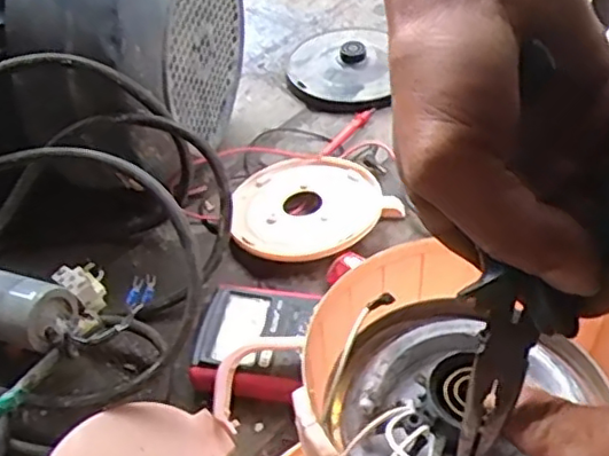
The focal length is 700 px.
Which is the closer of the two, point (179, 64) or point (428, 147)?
point (428, 147)

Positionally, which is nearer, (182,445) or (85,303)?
(182,445)

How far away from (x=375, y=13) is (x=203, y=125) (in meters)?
0.364

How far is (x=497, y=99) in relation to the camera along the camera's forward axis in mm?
223

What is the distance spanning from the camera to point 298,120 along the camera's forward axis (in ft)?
2.551

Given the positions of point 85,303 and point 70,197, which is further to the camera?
point 70,197

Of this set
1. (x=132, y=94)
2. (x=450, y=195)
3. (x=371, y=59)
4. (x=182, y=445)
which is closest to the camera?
(x=450, y=195)

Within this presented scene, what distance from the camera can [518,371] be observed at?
260mm

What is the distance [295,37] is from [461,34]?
705mm

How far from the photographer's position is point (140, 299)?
0.478 meters

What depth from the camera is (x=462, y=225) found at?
225 millimetres

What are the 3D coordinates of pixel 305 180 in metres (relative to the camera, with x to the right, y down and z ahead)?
(0.001, -0.046, 0.685)

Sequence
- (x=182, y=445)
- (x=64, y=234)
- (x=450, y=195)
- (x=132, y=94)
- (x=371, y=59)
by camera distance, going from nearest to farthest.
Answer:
1. (x=450, y=195)
2. (x=182, y=445)
3. (x=132, y=94)
4. (x=64, y=234)
5. (x=371, y=59)

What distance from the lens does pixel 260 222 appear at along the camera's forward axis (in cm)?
64.1

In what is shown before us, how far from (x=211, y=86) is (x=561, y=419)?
1.667 feet

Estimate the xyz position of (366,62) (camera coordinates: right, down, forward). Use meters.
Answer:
(0.071, -0.190, 0.813)

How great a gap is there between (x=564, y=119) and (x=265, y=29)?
721 mm

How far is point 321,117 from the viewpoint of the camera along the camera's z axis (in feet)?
2.558

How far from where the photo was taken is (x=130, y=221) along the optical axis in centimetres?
66.4

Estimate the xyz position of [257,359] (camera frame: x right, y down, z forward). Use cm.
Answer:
(-3.4, 9.6, 51.3)

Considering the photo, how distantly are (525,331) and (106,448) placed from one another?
1.059 ft

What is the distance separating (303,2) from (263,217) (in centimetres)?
44.7

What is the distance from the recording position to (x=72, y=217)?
26.07 inches
